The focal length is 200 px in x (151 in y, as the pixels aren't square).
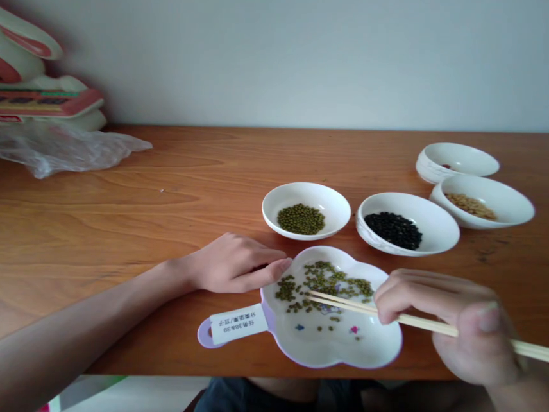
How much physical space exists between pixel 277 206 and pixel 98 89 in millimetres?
582

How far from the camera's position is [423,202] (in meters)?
0.280

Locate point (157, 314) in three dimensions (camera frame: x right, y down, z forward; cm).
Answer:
(-13.1, 16.2, 21.1)

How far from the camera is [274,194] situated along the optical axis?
0.284 meters

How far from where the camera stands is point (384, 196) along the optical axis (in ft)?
0.975

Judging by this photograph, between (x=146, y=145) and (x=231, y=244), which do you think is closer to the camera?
(x=231, y=244)

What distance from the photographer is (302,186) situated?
289mm

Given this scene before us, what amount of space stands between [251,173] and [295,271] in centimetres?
25.3

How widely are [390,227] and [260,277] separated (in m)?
0.215

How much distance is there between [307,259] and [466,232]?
260 mm

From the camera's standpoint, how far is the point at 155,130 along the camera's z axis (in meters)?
0.512

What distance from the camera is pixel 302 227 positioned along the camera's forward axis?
0.959ft

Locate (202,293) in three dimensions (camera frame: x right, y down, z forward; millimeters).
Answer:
(-86, 139, 229)

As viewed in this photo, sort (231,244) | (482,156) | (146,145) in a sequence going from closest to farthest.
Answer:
1. (231,244)
2. (482,156)
3. (146,145)

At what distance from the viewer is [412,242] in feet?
0.900

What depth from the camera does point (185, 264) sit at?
0.216 meters

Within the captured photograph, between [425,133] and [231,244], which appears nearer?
[231,244]

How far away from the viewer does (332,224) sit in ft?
0.931

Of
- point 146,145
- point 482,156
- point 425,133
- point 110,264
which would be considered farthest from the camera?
point 425,133

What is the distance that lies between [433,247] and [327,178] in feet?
0.718

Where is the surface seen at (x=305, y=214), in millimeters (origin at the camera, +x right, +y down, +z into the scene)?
(48, 18, 309)

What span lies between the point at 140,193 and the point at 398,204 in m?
0.421
